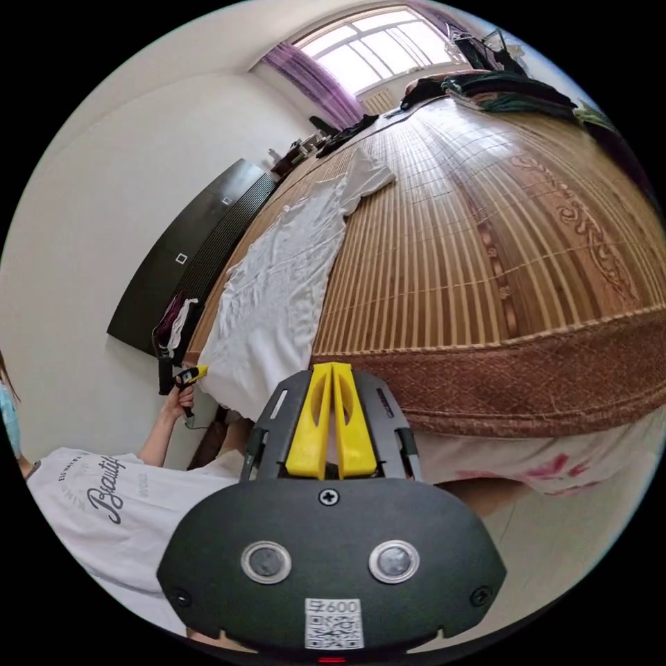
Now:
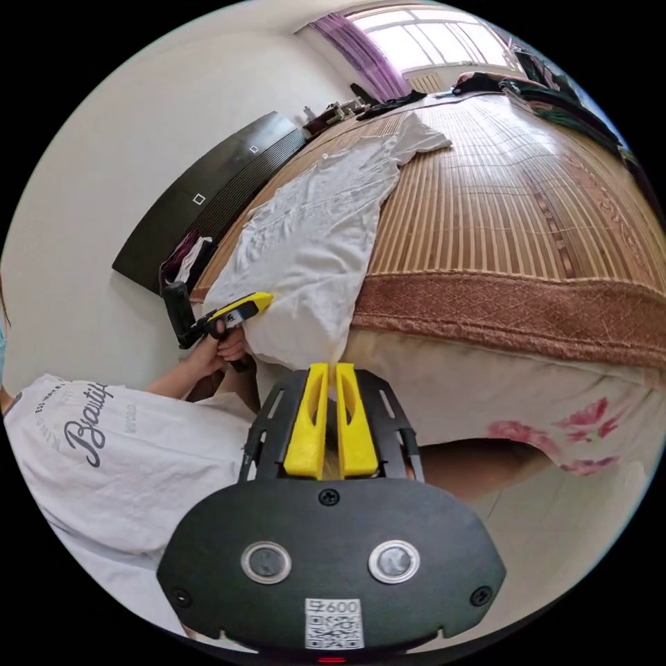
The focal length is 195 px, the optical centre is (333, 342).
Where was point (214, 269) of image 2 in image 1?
[202, 331]
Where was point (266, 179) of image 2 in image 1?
[243, 229]
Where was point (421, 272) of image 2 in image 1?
[359, 354]
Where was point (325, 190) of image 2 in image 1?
[285, 251]
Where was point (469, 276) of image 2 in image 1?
[398, 357]
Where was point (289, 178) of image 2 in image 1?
[260, 232]
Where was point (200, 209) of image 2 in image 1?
[184, 269]
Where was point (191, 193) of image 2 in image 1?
[174, 253]
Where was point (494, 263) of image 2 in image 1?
[425, 337]
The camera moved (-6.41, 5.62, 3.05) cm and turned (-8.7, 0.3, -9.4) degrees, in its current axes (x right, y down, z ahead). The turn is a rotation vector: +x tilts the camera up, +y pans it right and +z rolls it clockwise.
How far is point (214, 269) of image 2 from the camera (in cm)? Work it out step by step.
Match in image 1: (202, 331)
Lens distortion: too large to triangulate
Depth by eye: about 74.6 cm
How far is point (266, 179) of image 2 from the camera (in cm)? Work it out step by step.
Match in image 1: (243, 229)
Lens distortion: too large to triangulate
Depth by eye: about 140.5 cm
